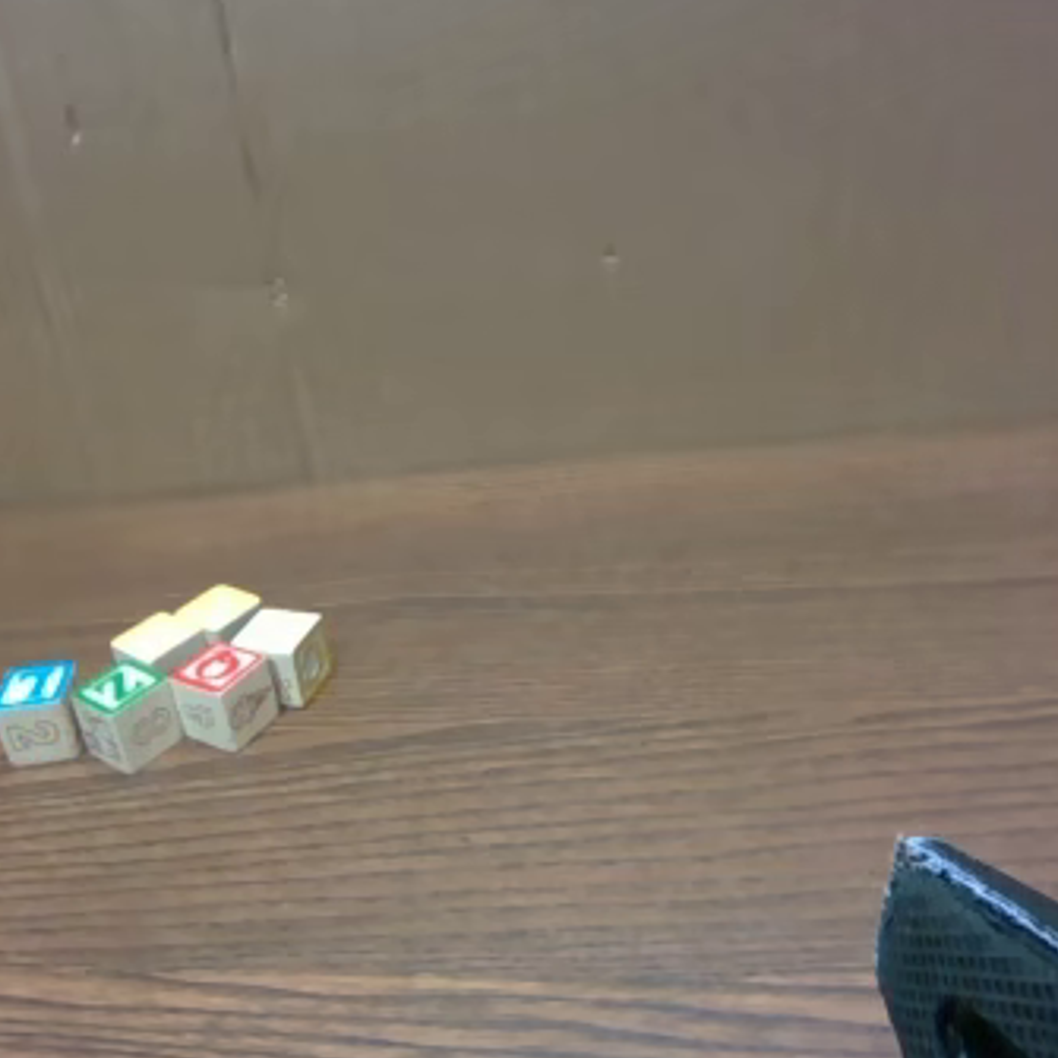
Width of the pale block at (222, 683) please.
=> Best guess: 42 mm.
